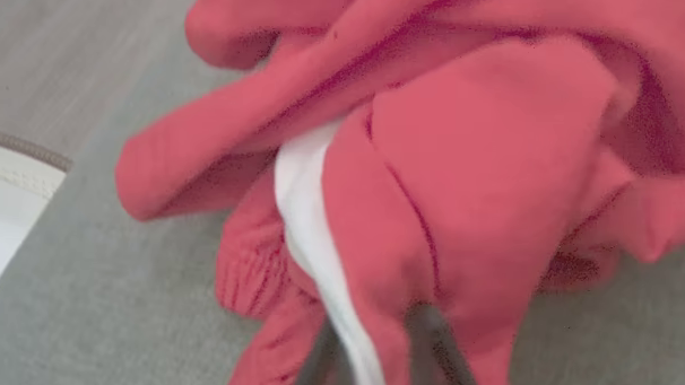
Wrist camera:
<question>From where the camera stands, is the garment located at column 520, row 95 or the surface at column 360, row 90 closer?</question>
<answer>garment located at column 520, row 95</answer>
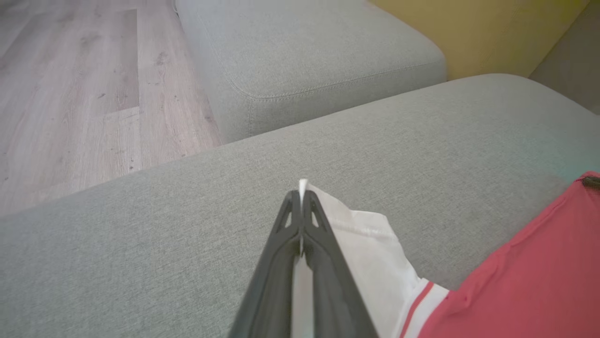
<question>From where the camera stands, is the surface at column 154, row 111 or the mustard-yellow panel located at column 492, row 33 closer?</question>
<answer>mustard-yellow panel located at column 492, row 33</answer>
